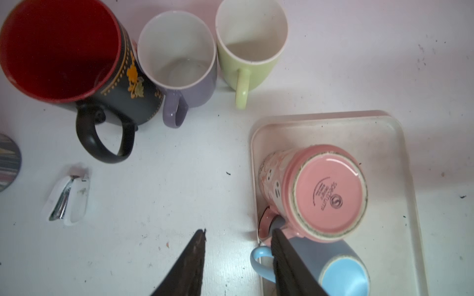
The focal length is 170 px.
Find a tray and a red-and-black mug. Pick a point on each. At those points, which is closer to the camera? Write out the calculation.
Tray: at (384, 133), depth ~ 29.1 cm
Red-and-black mug: at (61, 51), depth ~ 18.6 cm
Comparison: 18.6 < 29.1
Closer: red-and-black mug
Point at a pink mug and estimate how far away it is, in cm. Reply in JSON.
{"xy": [328, 192], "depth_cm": 15.7}
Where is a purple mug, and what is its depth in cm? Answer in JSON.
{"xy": [176, 51], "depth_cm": 24.0}
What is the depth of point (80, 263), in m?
0.235
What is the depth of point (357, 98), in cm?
29.5
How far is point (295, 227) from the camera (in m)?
0.153
